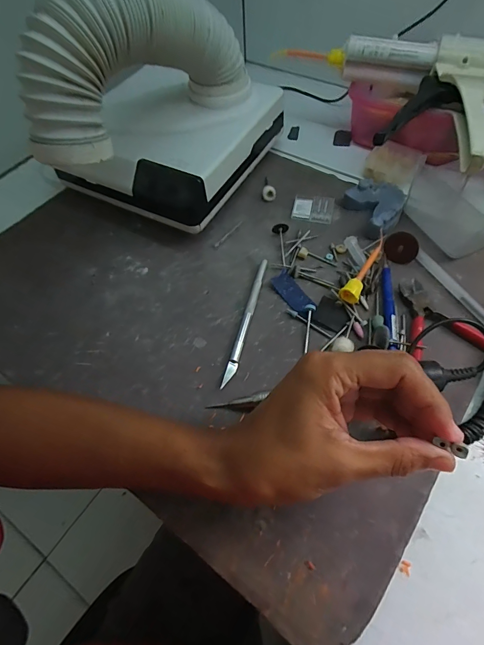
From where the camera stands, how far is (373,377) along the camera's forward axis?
7.21 inches

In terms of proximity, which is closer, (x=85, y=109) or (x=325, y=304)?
(x=85, y=109)

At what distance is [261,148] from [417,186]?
0.572ft

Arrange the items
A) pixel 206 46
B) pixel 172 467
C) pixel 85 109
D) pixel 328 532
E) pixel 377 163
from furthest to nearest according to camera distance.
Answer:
1. pixel 377 163
2. pixel 206 46
3. pixel 85 109
4. pixel 328 532
5. pixel 172 467

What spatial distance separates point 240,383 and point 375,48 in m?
0.381

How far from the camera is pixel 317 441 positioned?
0.186 metres

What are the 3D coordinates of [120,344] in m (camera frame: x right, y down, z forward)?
(-0.109, 0.020, 0.318)

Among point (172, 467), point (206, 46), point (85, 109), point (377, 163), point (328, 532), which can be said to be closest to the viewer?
point (172, 467)

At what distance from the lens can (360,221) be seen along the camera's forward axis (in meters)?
0.386

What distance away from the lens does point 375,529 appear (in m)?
0.236

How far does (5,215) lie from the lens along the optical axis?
53.2 centimetres

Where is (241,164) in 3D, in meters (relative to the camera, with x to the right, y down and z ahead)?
(-0.001, -0.171, 0.382)

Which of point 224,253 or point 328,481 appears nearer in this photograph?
point 328,481

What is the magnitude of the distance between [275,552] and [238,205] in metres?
0.335

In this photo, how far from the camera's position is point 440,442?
18.2cm

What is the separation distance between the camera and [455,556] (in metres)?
0.232

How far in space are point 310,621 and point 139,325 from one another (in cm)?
25.3

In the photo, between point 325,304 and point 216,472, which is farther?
point 325,304

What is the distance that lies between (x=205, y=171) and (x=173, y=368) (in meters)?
0.186

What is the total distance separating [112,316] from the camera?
333 millimetres

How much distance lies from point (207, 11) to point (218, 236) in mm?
194

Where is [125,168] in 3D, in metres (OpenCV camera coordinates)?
(-0.111, -0.147, 0.338)

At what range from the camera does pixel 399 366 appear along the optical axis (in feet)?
0.585
